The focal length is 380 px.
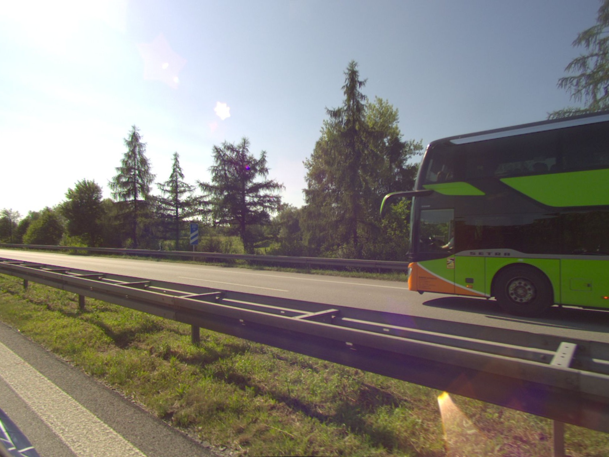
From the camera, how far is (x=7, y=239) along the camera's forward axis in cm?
6456

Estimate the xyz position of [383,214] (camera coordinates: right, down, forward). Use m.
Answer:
(4.50, -0.77, 21.64)

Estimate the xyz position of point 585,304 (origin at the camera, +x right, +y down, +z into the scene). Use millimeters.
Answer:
(5207, 1359, 7156)

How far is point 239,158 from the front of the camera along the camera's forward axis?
27.8m

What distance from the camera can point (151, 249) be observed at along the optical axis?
3384 centimetres

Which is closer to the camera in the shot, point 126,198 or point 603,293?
point 603,293

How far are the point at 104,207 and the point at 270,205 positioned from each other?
67.5ft

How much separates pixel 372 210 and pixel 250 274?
23.9 ft

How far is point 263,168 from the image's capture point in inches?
1113

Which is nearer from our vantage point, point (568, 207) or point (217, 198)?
point (568, 207)

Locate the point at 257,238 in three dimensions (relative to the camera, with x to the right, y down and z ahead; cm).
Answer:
(-333, 66, 2661)

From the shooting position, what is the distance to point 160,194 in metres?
32.8

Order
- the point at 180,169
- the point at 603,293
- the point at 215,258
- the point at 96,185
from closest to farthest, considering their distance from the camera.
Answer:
the point at 603,293, the point at 215,258, the point at 180,169, the point at 96,185

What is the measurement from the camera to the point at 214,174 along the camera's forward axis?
2724 cm

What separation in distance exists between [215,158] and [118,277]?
44.4 ft

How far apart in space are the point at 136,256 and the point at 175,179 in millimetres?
8003

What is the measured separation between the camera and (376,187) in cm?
2079

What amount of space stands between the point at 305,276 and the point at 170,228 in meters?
20.1

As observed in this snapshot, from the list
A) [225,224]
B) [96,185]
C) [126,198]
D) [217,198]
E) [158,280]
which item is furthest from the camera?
[96,185]

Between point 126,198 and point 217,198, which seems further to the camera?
point 126,198

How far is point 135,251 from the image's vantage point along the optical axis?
31029mm

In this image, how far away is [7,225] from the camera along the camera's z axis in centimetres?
6493

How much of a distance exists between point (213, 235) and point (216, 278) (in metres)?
15.2
